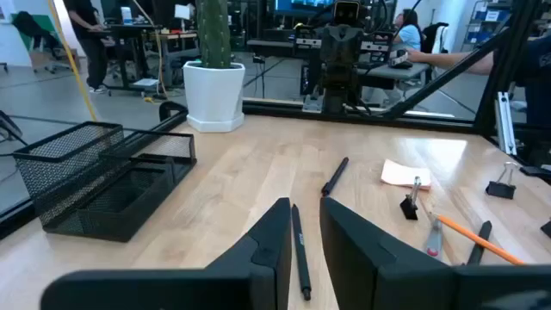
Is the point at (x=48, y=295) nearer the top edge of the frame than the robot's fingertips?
no
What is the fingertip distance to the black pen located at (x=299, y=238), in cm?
22.3
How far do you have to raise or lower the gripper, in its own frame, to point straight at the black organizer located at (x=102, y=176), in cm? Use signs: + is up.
-8.9
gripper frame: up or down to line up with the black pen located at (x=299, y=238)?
down
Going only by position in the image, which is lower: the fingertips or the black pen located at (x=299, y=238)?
the black pen located at (x=299, y=238)
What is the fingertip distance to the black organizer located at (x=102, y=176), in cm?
34.1
